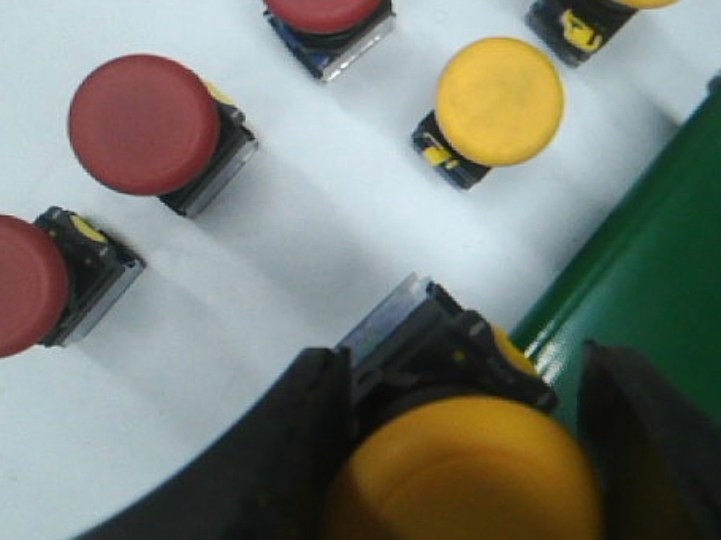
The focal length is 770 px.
the yellow button at [501, 89] breadth (meters): 0.04
the yellow button at [501, 89] depth (meters): 0.23
